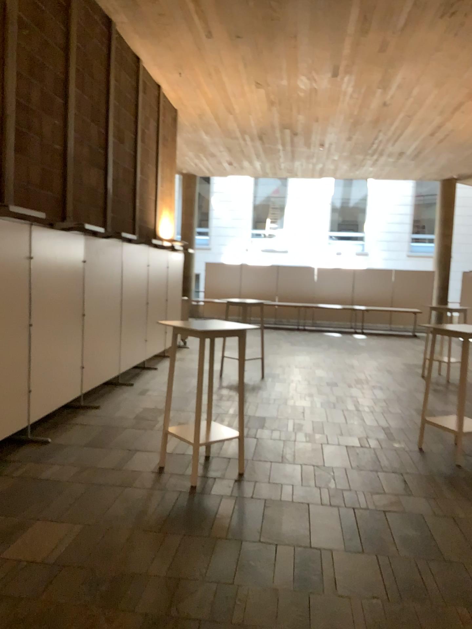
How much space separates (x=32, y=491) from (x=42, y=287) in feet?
6.28

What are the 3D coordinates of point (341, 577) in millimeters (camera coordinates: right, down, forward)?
(566, 1431, 2803)

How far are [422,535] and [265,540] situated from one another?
1019mm

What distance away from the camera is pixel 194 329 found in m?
4.02

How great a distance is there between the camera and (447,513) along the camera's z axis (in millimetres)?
3697

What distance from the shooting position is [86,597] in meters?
2.53

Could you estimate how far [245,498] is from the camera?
3.73 m

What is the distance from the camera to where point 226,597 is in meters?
2.58

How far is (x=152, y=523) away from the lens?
3283 mm

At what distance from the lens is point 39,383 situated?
4871 mm

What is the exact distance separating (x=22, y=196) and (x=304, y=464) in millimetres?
3419

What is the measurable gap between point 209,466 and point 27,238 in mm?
2494

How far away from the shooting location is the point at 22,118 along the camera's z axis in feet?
15.4

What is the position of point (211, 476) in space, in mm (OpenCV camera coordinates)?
(-182, 1300, 4062)

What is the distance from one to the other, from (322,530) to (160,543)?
1015 millimetres

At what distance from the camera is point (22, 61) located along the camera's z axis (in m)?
4.67

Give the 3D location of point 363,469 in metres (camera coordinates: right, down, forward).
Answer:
(1.07, 1.35, 4.40)
